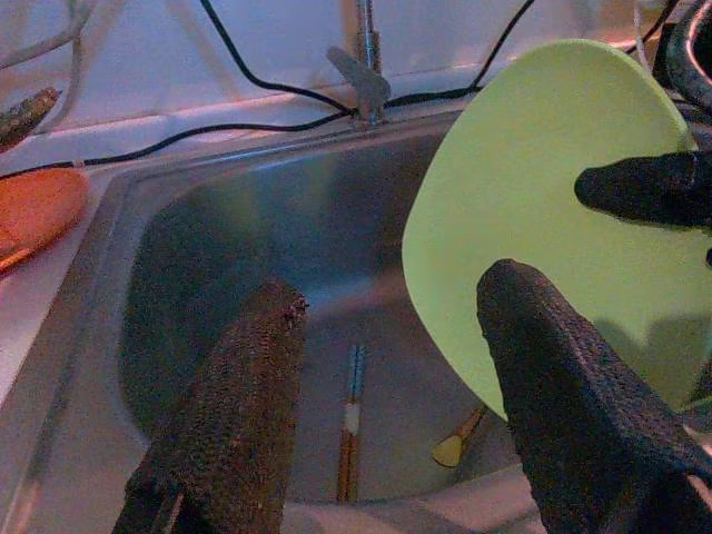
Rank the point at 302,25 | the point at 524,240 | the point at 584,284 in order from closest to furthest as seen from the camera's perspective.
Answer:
the point at 584,284 → the point at 524,240 → the point at 302,25

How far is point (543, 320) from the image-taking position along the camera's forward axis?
7.9 centimetres

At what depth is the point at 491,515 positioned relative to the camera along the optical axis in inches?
4.97

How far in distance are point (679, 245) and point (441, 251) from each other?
17.1cm

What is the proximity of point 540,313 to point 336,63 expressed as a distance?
0.402 meters

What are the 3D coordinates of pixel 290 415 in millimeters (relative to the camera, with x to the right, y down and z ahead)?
(-13, 27, 84)

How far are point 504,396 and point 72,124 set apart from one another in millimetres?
494

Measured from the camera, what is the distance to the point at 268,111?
0.483 meters

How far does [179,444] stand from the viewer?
0.201 feet

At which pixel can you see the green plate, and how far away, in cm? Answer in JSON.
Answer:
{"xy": [534, 223], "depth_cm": 28.6}

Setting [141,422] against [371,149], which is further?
[371,149]

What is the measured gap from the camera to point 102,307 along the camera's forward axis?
239 millimetres

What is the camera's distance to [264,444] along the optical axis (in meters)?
0.070

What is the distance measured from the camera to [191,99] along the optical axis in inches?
18.23

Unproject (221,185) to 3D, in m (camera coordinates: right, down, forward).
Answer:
(-0.123, -0.075, 0.404)

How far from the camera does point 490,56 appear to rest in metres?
0.555

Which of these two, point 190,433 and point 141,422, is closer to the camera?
point 190,433

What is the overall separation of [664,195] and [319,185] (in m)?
0.308
